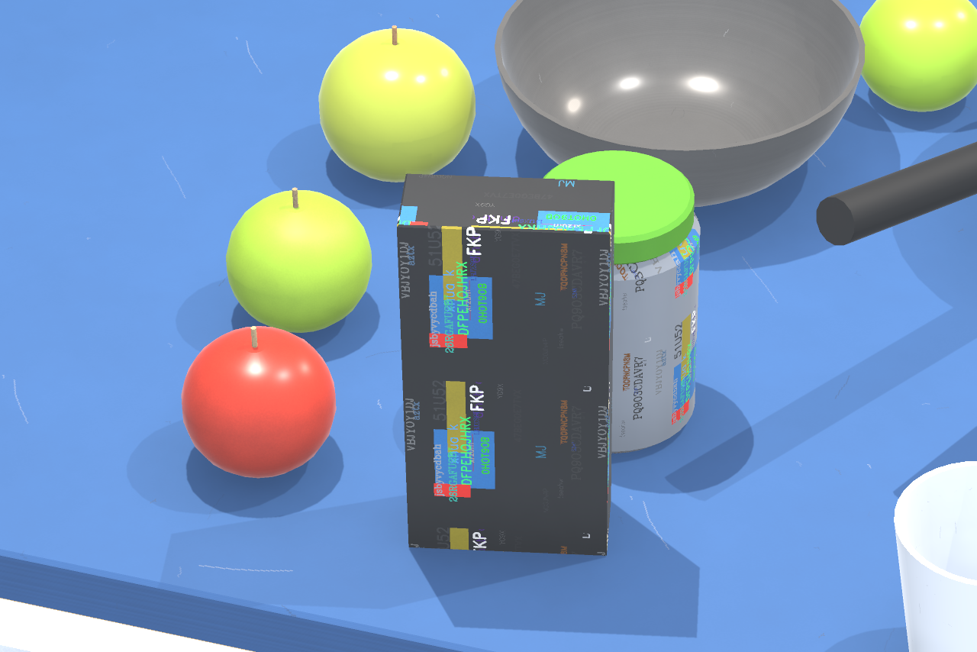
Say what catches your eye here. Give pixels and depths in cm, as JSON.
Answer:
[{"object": "bowl", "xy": [684, 82], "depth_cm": 173.9}]

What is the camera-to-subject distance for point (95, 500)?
4.901ft

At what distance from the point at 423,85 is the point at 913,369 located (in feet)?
0.93

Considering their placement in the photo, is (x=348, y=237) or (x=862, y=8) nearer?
(x=348, y=237)

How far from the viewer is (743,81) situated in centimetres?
173.1

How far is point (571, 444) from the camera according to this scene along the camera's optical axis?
1.42 m

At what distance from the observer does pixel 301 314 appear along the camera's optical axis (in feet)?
5.11

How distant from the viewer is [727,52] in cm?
173.7

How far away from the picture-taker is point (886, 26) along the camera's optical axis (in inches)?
66.92

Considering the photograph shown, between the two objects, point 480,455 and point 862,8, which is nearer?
point 480,455

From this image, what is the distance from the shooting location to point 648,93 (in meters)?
1.74

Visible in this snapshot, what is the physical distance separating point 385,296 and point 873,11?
30.7 cm

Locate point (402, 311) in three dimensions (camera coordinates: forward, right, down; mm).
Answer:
(1384, -36, -6)

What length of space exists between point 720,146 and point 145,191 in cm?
30.2

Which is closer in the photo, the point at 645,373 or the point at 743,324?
the point at 645,373

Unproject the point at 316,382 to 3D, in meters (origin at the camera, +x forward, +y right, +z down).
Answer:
(1.477, -0.077, 0.025)

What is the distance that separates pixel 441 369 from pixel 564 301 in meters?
0.07

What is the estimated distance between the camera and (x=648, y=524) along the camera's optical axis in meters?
1.48
